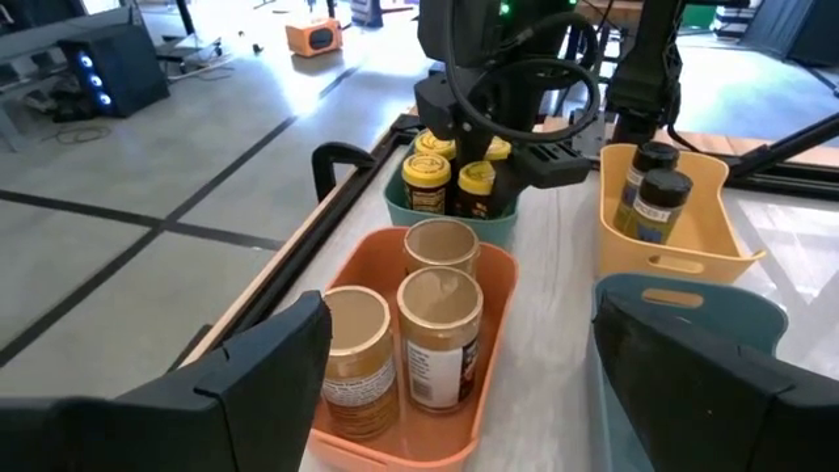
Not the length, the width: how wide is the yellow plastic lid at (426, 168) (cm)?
4.8
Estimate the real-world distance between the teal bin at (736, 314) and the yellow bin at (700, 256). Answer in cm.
5.5
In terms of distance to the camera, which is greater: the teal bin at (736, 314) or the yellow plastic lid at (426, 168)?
yellow plastic lid
